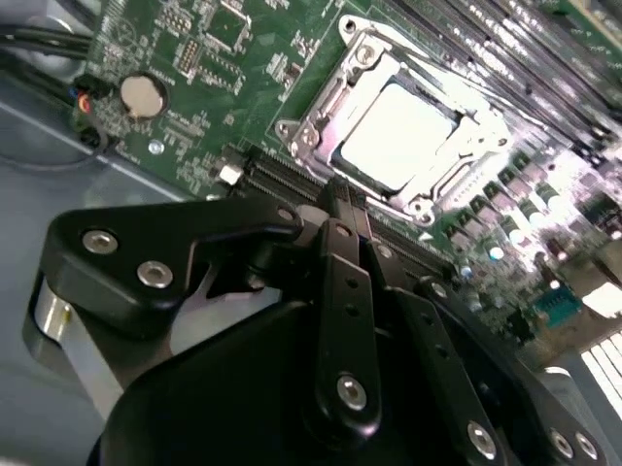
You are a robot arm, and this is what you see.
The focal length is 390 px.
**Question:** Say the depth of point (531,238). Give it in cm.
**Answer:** around 22.3cm

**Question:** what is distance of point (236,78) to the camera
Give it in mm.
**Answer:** around 182mm

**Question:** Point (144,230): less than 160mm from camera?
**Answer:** yes

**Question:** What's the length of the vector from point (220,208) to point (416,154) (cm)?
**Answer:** around 12.2cm

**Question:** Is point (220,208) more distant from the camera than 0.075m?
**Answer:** yes

